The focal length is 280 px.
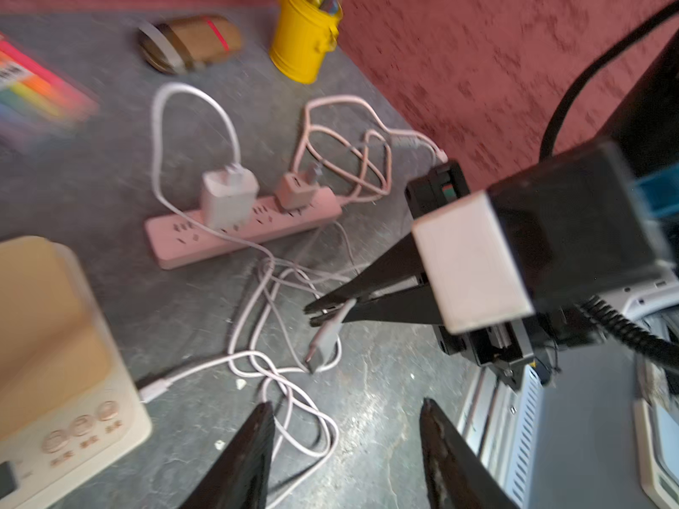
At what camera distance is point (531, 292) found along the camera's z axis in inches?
2.51

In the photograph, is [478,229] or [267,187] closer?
[478,229]

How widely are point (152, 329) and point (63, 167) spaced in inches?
7.18

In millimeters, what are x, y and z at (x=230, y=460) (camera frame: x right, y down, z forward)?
(-26, 47, 71)

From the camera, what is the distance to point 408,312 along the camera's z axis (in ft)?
0.474

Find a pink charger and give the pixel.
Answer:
(297, 191)

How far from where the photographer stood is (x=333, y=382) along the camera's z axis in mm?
325

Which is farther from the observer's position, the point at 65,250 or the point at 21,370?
the point at 65,250

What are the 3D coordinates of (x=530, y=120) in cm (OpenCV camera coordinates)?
(40.5, -26.5, 59.1)

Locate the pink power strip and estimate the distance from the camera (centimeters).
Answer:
(175,247), 28.5 centimeters

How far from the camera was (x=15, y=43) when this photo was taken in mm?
325

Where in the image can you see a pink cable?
(339, 140)

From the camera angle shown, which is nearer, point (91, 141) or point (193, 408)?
point (193, 408)

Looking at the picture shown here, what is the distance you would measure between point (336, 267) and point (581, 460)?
48.7cm

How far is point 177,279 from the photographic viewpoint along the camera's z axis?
0.977 feet

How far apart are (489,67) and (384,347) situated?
584 mm

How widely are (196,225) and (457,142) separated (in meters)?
0.636

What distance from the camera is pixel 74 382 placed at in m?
0.207

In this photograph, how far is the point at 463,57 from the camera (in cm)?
60.3

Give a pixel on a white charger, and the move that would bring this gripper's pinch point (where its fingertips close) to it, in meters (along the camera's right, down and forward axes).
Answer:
[228,199], offset (-0.107, -0.099, 0.177)

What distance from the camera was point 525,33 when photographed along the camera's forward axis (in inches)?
20.83
